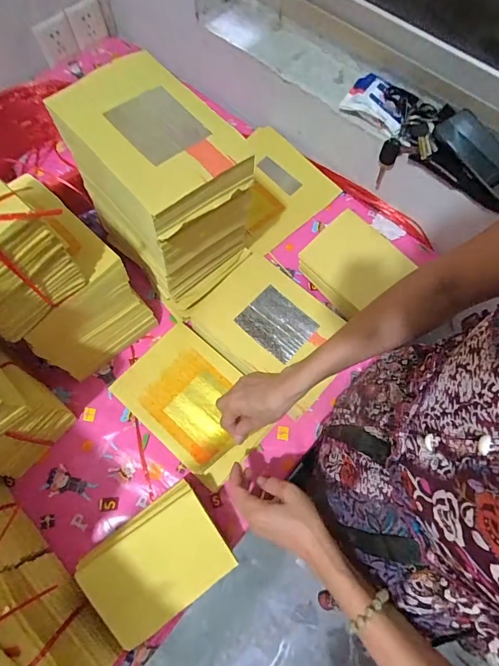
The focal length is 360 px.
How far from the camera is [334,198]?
0.744 meters

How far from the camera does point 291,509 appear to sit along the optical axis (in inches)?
16.14

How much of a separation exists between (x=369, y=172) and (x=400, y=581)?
65.0 cm

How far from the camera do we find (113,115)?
1.504 ft

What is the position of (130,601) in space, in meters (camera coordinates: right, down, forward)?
(-0.143, 0.322, 0.437)

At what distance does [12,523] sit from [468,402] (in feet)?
1.852

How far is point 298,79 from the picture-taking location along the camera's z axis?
0.704 meters

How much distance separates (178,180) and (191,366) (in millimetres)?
291

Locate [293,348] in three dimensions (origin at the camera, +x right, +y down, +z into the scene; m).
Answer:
(0.069, 0.025, 0.563)

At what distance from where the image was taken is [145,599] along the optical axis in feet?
1.450

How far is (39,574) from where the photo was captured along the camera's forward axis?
459 mm

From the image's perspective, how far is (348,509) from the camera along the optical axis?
1.372 ft

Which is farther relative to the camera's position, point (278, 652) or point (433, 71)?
point (278, 652)

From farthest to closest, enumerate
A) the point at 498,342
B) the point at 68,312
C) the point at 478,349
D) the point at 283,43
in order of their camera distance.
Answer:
the point at 283,43 → the point at 68,312 → the point at 478,349 → the point at 498,342

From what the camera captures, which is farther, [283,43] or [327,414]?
[283,43]

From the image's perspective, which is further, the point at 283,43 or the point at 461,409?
the point at 283,43

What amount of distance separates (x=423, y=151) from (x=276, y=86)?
0.334 m

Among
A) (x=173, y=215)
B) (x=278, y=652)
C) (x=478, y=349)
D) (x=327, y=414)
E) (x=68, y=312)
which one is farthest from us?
(x=278, y=652)

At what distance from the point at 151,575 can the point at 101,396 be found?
10.89 inches

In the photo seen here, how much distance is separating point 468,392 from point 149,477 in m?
0.468

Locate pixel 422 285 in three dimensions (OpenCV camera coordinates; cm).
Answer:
(18.3, -5.1, 38.5)

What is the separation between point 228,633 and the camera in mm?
1101

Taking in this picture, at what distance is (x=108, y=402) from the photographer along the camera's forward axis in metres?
0.599
